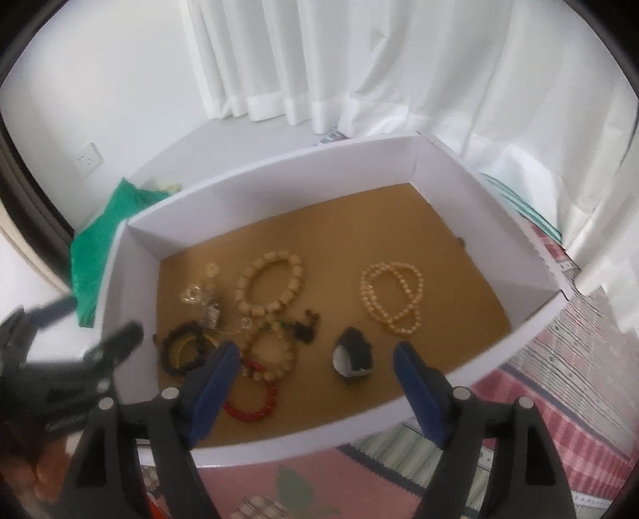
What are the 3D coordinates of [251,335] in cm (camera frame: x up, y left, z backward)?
(-6.8, 7.3, -26.6)

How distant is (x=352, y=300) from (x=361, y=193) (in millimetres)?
185

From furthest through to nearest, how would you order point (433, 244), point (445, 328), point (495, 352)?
point (433, 244) → point (445, 328) → point (495, 352)

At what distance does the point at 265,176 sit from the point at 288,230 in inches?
3.35

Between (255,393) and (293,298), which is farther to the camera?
(293,298)

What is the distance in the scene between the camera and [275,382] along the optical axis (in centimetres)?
23.6

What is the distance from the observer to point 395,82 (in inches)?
13.35

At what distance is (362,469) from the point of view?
0.586ft

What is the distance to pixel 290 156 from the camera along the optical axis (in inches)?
11.31

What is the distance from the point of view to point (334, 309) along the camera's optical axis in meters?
0.27

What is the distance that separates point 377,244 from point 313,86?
1.322ft

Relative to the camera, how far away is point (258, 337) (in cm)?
26.4

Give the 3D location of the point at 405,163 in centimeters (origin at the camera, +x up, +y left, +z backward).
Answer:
(17.6, -14.1, -33.8)

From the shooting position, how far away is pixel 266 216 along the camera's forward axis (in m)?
0.35

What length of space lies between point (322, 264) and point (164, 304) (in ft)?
0.76

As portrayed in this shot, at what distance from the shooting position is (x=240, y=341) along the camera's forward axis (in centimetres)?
26.4

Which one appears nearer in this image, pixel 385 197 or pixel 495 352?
pixel 495 352

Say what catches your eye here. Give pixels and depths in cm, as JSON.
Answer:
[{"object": "white cardboard box", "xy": [471, 208], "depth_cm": 25.5}]
